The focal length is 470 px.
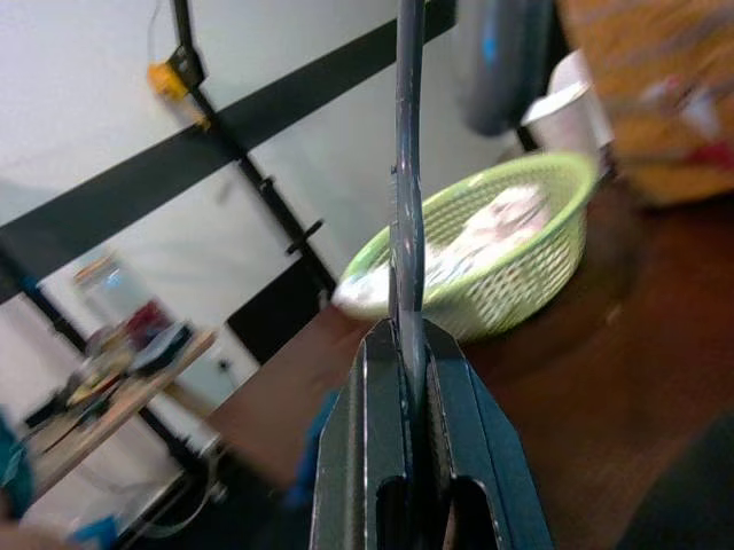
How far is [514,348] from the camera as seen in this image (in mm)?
367

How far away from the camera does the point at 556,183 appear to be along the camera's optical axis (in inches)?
17.02

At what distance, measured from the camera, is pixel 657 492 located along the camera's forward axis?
8.27 inches

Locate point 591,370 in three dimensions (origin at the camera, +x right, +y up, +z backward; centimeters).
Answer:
(14.1, -6.8, -30.1)

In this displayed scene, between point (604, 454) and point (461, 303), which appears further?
point (461, 303)

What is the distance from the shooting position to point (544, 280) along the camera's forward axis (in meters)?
0.370

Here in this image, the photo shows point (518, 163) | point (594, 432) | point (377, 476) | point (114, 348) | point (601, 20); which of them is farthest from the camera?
point (114, 348)

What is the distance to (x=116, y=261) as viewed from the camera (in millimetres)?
986

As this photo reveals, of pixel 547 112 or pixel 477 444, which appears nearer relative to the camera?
pixel 477 444

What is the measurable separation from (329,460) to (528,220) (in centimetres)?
41.5

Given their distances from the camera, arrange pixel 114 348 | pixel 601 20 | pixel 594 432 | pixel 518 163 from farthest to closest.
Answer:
pixel 114 348 → pixel 518 163 → pixel 601 20 → pixel 594 432

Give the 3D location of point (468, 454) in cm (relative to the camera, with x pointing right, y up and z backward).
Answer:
(1.4, -2.7, -6.7)

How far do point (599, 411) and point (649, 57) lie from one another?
25.4 cm

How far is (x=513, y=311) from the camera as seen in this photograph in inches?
14.67

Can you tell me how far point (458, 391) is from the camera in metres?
0.078

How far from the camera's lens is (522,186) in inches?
18.89

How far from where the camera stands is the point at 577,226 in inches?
14.75

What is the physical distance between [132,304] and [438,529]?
105.4cm

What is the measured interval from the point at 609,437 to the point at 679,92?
25.4 centimetres

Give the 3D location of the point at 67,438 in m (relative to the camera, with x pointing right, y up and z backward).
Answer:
(-0.574, -0.326, -0.874)

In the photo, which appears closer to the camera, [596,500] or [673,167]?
[596,500]

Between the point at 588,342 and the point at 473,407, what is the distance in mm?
285

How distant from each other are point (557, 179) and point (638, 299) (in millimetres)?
144
